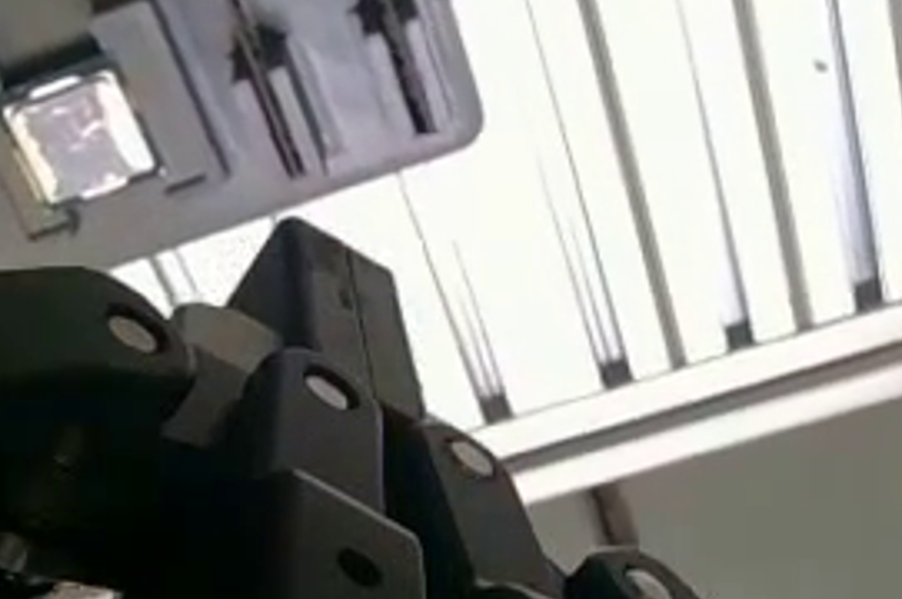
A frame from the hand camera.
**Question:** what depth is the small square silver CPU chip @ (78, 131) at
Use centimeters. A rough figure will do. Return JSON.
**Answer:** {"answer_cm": 35}

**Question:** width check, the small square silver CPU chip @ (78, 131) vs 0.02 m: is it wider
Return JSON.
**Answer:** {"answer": true}

